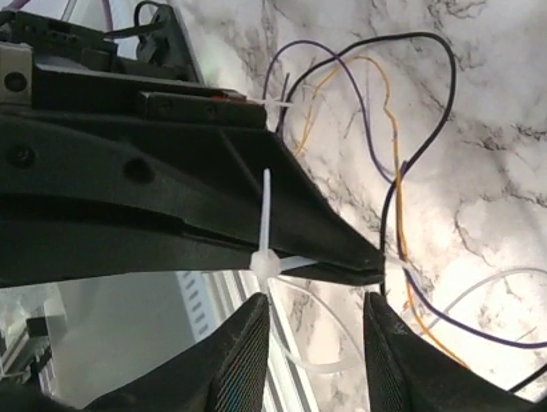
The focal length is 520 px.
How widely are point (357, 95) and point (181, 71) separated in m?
0.207

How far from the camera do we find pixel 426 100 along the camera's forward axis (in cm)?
29.0

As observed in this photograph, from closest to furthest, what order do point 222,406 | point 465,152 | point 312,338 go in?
point 222,406 < point 465,152 < point 312,338

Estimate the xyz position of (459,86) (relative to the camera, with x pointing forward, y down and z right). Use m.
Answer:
(0.274, -0.064, 0.099)

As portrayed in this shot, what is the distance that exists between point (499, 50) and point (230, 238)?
0.587 ft

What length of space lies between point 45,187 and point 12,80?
0.114ft

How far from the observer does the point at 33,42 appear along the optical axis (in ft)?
0.972

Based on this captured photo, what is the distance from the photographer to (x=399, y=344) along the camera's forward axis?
9.8 cm

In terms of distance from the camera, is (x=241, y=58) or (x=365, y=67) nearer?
(x=365, y=67)

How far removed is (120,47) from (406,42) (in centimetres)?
36.3

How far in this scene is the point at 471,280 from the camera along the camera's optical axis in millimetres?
262

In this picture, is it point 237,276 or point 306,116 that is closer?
point 306,116

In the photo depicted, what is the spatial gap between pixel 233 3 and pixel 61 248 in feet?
1.082

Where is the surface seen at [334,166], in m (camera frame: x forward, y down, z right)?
(0.343, -0.026, 0.041)

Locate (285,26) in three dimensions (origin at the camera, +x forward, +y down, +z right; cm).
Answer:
(38.8, -13.0, 1.0)

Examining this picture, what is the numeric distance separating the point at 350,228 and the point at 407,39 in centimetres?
17.7

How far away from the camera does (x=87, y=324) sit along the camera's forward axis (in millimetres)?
665

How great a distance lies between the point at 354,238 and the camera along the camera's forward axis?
164 millimetres

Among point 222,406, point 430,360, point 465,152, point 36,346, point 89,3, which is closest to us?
point 222,406

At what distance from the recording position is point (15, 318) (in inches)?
29.95

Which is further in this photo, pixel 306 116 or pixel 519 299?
pixel 306 116

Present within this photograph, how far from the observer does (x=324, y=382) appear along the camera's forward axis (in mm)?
342

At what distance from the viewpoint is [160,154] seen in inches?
6.36
